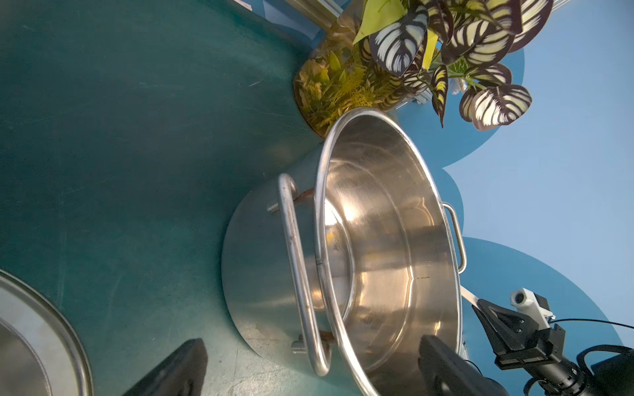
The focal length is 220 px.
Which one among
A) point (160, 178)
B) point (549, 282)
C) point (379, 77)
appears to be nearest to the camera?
point (160, 178)

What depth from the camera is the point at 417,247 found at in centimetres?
32.0

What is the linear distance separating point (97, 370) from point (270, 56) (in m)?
0.410

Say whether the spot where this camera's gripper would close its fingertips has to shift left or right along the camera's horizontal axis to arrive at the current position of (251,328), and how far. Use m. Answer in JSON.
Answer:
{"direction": "left", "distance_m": 0.059}

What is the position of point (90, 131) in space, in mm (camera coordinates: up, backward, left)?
(63, -193, 195)

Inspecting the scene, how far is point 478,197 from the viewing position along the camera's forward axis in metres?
0.648

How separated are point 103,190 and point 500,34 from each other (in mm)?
382

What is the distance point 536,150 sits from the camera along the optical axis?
55.4cm

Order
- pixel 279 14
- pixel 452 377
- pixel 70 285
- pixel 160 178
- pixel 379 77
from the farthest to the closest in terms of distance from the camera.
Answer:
pixel 279 14 > pixel 379 77 > pixel 160 178 > pixel 70 285 > pixel 452 377

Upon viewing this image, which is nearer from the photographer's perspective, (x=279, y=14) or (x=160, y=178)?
(x=160, y=178)

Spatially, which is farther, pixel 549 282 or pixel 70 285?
pixel 549 282

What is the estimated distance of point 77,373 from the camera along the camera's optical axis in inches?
6.20

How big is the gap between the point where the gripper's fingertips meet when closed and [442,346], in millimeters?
49

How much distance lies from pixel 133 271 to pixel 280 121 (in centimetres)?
25.9

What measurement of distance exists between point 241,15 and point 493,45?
0.336m

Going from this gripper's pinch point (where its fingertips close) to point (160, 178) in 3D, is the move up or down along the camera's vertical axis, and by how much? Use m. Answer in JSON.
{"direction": "up", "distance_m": 0.078}

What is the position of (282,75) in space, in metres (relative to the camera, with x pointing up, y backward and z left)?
(0.209, -0.372, 0.054)

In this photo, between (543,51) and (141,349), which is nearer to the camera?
(141,349)

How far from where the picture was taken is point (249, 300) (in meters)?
0.194

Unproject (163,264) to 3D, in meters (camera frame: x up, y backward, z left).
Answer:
(-0.050, -0.209, 0.142)

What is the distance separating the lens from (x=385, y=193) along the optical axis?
0.322 meters

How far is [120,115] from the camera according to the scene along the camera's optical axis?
0.210 m

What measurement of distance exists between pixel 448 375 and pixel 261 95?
1.169ft

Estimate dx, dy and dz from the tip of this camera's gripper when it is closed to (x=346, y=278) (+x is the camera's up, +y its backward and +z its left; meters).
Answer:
(-0.057, -0.264, -0.053)

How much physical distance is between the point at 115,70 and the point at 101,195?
0.389ft

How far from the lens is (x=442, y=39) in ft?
0.648

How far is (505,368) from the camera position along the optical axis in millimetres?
380
